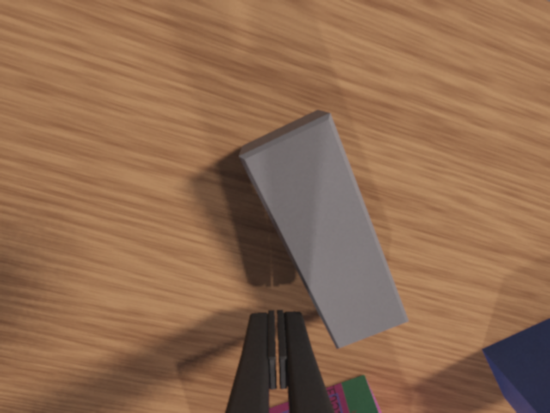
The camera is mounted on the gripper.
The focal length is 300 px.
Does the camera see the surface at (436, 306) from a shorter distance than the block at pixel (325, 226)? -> no
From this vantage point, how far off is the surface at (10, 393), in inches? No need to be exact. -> roughly 5 inches
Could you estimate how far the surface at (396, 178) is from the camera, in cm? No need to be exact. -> roughly 10 centimetres
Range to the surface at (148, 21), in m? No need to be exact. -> roughly 0.08 metres
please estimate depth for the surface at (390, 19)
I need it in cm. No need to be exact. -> roughly 8 centimetres
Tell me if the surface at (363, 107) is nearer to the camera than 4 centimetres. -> no
